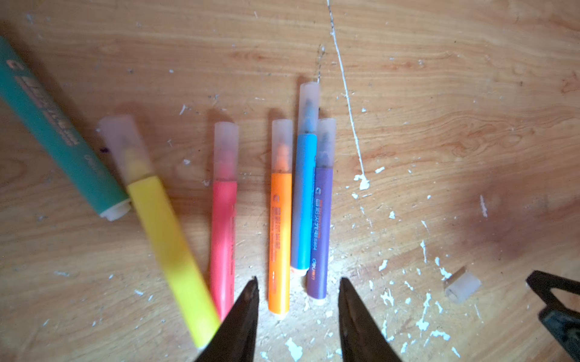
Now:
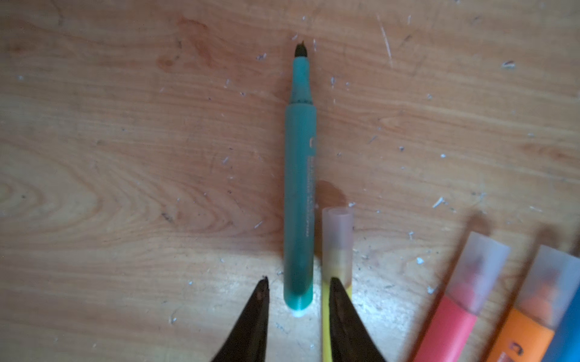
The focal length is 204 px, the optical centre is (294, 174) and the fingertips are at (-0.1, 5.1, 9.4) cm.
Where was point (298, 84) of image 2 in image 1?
out of view
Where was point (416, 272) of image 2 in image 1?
[188, 172]
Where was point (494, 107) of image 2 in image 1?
[198, 28]
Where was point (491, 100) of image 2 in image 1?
[193, 23]
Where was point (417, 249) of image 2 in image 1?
[181, 152]
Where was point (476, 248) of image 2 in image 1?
[220, 133]
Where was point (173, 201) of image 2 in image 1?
out of view
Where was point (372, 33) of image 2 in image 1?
out of view
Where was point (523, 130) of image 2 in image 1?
[227, 42]
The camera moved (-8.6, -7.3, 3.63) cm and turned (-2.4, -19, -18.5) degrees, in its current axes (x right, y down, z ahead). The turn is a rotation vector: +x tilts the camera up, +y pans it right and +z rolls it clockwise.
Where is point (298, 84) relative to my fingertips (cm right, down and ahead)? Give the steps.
In image 1: out of view, so can't triangulate
Estimated depth ≈ 9.4 cm
Right of the camera ≈ 0.2 cm
Down from the camera ≈ -3.9 cm
Offset = (right, down, depth) - fingertips = (0.2, -3.9, 9.4) - (-0.1, 5.1, 9.4) = (0.3, -9.0, 0.0) cm
Is that point where the fingertips would close? no
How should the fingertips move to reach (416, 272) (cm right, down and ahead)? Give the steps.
In image 1: (188, 172)
Lens distortion: small
With the camera's turn undone = (188, 172) rotated by (2.4, 19, 18.5) degrees = (269, 144)
Parallax in x = 269 - 416 = -147 px
Pixels from centre = 269 - 294 = -25 px
Depth = (focal length · move right - pixels from centre · move ahead) / parallax = (204 · (-8.6) - (-25) · 3.63) / (-147) = (-1754.4 - (-90.75)) / (-147) = -1663.65 / (-147) = 11.3 cm
Right of the camera ≈ 6.7 cm
Down from the camera ≈ 5.1 cm
Offset = (right, down, depth) - fingertips = (6.7, 5.1, 11.3) - (-0.1, 5.1, 9.4) = (6.8, 0.0, 1.9) cm
Is that point where the fingertips would close? no
